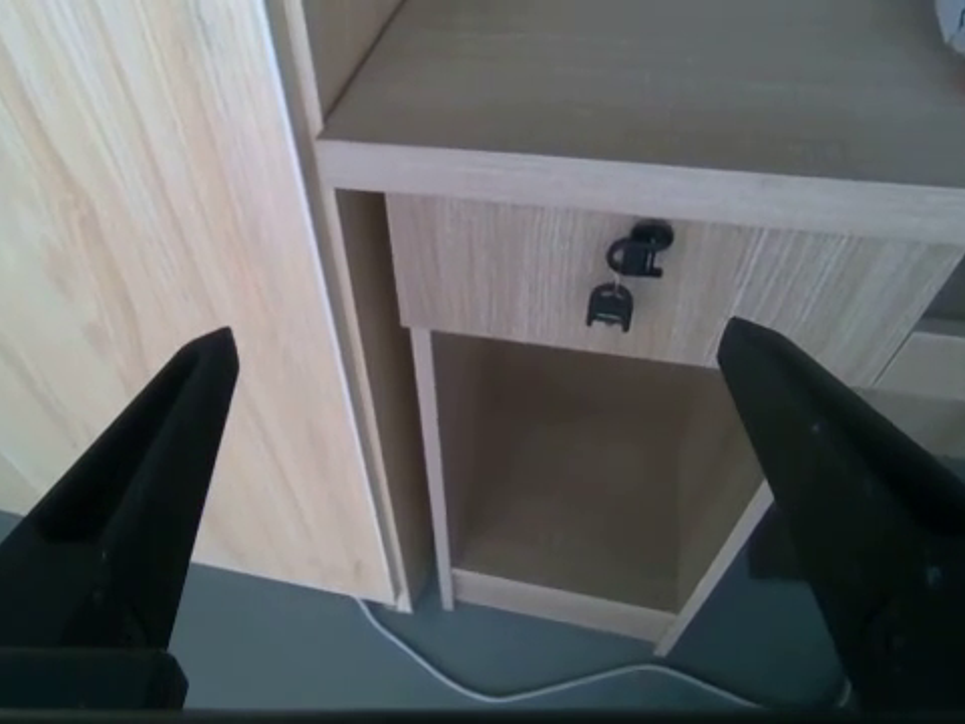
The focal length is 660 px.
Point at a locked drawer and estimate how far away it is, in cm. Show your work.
Location: (501, 264)
Edges: (394, 264), (918, 316)
Size in pixels = √((918 - 394)² + (316 - 264)²) = 527 px
Real size ≈ 28.3 cm
Depth = focal length · real size / size in pixels = 660 · 28.3 / 527 = 35.4 cm
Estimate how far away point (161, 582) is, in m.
0.10
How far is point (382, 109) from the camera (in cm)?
34.5
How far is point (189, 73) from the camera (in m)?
0.32
